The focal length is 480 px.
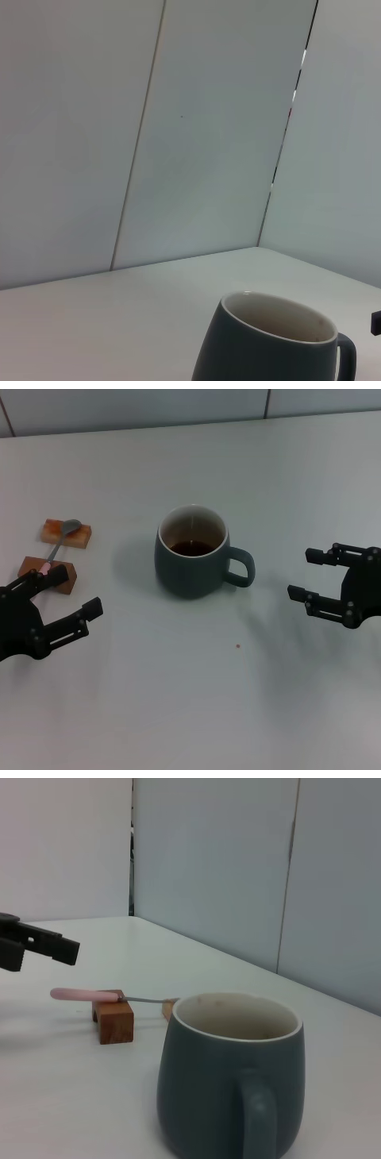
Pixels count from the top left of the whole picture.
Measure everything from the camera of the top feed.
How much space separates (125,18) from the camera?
1.790 feet

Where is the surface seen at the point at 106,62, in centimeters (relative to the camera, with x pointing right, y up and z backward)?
(-9.3, 14.1, -53.8)

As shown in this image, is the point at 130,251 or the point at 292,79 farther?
the point at 292,79

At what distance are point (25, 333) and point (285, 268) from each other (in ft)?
1.768

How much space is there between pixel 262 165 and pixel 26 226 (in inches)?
21.14

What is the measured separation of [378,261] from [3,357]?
71.9 centimetres

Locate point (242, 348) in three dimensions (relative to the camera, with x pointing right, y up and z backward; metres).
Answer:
(0.033, -0.099, -0.303)

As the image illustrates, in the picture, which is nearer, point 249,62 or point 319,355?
point 319,355

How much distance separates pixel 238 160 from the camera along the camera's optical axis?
0.845 m

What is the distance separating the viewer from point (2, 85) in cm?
44.5

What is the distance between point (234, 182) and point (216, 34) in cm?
26.2

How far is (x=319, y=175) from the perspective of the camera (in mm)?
963

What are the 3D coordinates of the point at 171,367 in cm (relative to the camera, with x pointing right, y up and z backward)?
(-1.7, -15.5, -42.3)

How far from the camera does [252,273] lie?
30.90 inches

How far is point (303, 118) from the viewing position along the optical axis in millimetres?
984

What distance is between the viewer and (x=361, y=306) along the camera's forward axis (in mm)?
730

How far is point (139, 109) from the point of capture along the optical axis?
1.970 ft

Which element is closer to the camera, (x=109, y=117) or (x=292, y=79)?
(x=109, y=117)

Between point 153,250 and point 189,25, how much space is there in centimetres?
31.4

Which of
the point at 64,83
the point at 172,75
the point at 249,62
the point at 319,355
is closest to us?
the point at 319,355

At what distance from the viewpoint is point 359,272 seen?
92.2 cm

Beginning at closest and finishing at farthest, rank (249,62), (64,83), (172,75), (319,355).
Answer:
(319,355)
(64,83)
(172,75)
(249,62)

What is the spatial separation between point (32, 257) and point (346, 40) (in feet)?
2.386
